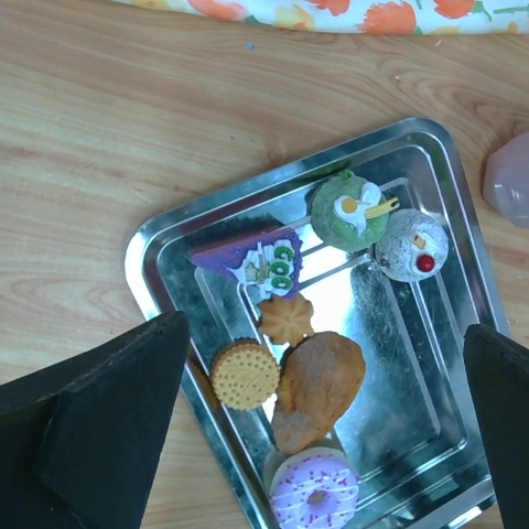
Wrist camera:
If the image were displayed upside down on a monitor, which of the donut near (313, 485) or the green cake near (348, 201) would a viewer see further down the screen?
[1] the donut
[2] the green cake
Answer:
2
From the camera's view, the space between the green cake near (348, 201) and the purple cake near (258, 259) lies on which side of the purple cake near (258, 259), left or right?
[1] right
[2] left
Answer:
1
Suppose this picture is shown in a mirrored, selfie-style preview. Does the purple cake near (258, 259) appear on the left or right side of the green cake near (348, 201)?
[1] right
[2] left
Answer:
1
